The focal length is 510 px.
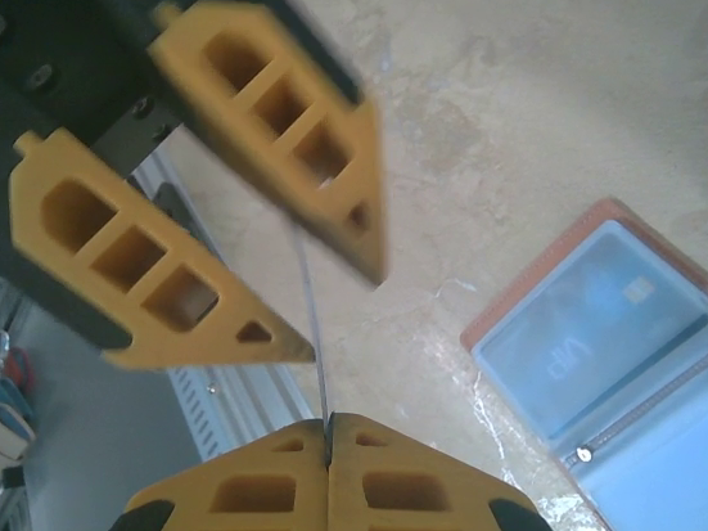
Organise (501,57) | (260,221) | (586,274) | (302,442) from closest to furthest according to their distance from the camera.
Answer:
(302,442) → (586,274) → (501,57) → (260,221)

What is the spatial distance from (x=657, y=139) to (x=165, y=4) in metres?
0.232

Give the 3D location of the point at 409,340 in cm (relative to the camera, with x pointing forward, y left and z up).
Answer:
(31.2, -3.3, -4.5)

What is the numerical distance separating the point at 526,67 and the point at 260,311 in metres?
0.253

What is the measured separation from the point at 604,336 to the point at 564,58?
14.8cm

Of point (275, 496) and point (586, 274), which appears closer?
point (275, 496)

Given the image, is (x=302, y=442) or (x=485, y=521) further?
(x=302, y=442)

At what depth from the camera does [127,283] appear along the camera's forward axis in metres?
0.092

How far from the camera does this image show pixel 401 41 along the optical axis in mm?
350

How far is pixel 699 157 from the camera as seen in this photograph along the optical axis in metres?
0.228

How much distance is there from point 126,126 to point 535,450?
0.234 metres

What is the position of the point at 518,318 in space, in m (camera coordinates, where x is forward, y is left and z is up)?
(0.268, -0.085, -0.027)

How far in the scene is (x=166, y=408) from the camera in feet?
1.575

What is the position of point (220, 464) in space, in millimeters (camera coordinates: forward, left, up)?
(72, 19, -29)

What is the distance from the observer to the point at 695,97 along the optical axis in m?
0.232

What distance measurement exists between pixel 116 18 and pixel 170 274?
5.0cm

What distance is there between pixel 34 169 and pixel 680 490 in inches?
9.90

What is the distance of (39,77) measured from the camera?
96mm

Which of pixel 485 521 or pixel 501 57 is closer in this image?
pixel 485 521

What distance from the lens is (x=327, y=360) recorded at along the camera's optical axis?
1.163 ft

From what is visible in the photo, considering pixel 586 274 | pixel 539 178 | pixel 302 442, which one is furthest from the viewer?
pixel 539 178

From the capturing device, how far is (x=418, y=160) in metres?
0.327

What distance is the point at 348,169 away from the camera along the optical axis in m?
0.099
